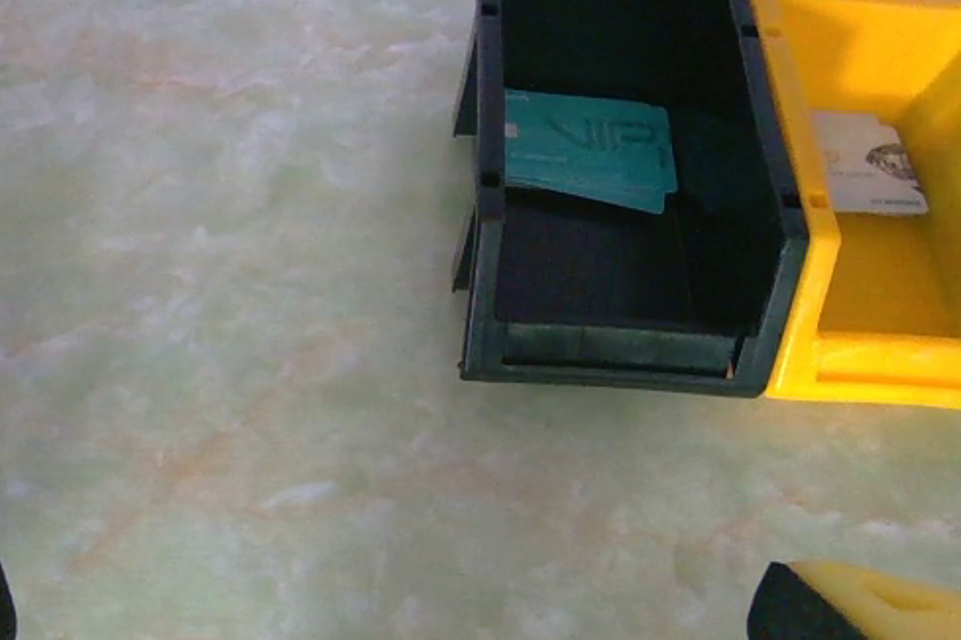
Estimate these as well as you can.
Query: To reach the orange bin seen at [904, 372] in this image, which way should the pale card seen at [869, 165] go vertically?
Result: down
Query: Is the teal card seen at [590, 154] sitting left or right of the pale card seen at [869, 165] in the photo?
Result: left
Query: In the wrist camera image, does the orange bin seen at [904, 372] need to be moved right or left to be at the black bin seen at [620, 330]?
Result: left
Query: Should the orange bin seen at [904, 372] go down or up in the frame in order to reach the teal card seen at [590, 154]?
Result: up
